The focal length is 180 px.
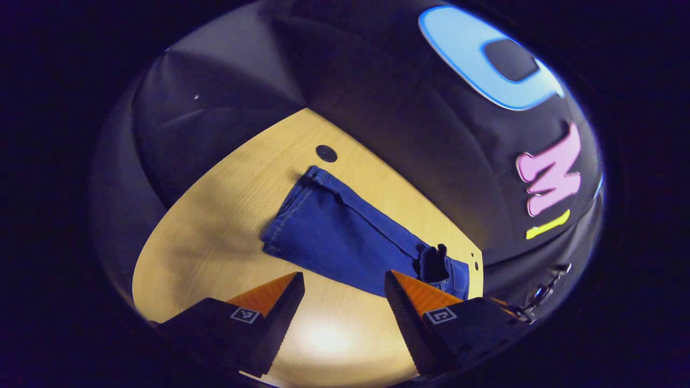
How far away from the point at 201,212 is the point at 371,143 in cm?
39.1

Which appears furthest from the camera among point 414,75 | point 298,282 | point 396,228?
point 396,228

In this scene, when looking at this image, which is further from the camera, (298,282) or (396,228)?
(396,228)

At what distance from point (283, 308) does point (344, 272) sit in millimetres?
199

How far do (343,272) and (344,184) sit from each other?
18.8cm

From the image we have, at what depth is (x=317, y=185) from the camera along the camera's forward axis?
30.8 cm

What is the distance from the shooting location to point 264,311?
0.236 feet

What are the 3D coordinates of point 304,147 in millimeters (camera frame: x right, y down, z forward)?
(-85, -123, 349)

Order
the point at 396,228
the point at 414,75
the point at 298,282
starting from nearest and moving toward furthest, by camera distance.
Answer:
the point at 298,282, the point at 414,75, the point at 396,228

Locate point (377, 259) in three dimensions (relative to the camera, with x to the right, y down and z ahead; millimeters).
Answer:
(64, 135, 311)

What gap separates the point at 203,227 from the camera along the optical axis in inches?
7.28

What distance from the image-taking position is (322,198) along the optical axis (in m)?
0.303

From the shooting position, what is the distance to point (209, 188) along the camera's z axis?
21.3 centimetres

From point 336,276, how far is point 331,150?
30.3cm

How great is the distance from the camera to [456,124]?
0.266 metres

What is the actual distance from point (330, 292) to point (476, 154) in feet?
1.442

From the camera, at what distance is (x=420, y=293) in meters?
0.094

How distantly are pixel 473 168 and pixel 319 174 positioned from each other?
36.9 cm

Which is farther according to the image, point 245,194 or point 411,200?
point 411,200

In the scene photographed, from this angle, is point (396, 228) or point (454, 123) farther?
point (396, 228)

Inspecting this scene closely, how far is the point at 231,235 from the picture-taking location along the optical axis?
0.674ft

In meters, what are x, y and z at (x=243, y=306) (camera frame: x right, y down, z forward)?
(-0.062, 0.075, 0.072)

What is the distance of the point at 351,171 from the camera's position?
1.272 feet
